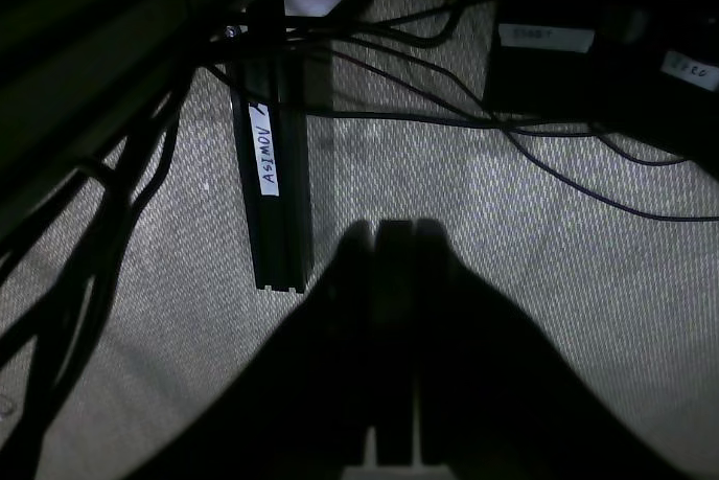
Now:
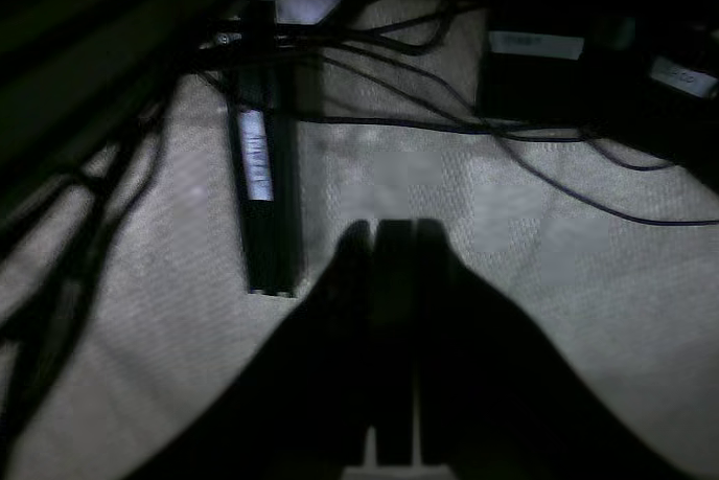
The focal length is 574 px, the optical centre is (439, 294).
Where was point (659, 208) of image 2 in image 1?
[670, 204]
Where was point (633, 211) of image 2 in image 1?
[644, 207]
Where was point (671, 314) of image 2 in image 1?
[681, 310]
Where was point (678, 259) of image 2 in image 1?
[689, 256]
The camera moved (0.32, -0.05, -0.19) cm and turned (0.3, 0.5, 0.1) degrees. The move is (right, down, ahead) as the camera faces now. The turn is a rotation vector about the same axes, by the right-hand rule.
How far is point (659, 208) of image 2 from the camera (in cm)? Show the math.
Match in image 1: (670, 204)
Lens distortion: small
Without the rotation = (670, 204) rotated by (-0.3, -0.5, -0.1) degrees = (664, 207)
Disparity in x = 664 - 659 = 5 px, too small to triangulate
Estimated depth: about 41.7 cm
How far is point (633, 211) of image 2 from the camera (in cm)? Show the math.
Match in image 1: (644, 207)
Lens distortion: small
Without the rotation = (644, 207) rotated by (-0.3, -0.5, -0.1) degrees = (638, 210)
Disparity in x = 638 - 633 = 5 px, too small to triangulate
Estimated depth: about 42.1 cm
